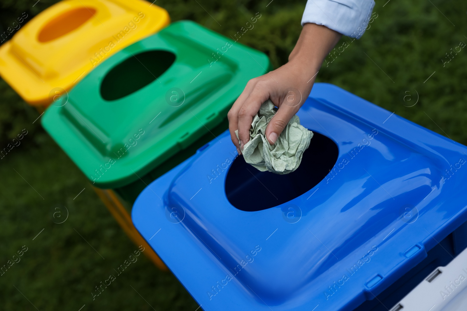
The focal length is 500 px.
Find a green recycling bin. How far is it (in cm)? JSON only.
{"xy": [151, 105], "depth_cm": 83.4}
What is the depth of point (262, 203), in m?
0.767
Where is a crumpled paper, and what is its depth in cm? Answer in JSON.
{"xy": [282, 146], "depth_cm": 65.2}
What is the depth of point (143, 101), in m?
0.846
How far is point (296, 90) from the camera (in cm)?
66.3
